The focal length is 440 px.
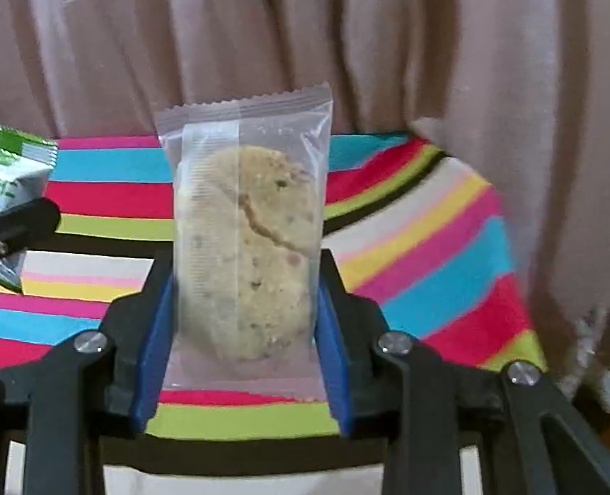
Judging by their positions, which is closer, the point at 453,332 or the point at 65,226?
the point at 453,332

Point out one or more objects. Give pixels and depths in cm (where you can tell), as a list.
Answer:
- clear-wrapped biscuit (245, 246)
- striped box (416, 246): 50.8 cm

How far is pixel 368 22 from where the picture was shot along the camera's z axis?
0.552 metres

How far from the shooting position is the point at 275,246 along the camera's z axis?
0.349ft

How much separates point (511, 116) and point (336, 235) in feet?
1.011

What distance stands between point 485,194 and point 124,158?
1.921 feet

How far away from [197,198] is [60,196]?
0.714 metres

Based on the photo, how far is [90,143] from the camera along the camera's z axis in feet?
2.334

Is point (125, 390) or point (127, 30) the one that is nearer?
point (125, 390)

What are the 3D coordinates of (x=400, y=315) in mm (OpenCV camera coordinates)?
(108, 79, 484)

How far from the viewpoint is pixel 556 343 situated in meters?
0.768

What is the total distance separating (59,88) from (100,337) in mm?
771

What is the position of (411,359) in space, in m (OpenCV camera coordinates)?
(0.021, 0.022, 0.081)

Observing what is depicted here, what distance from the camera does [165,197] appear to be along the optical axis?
702 mm

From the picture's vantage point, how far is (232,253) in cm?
10.6

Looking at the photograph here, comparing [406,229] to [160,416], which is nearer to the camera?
[160,416]

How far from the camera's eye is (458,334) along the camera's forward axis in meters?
0.429

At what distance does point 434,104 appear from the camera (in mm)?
629
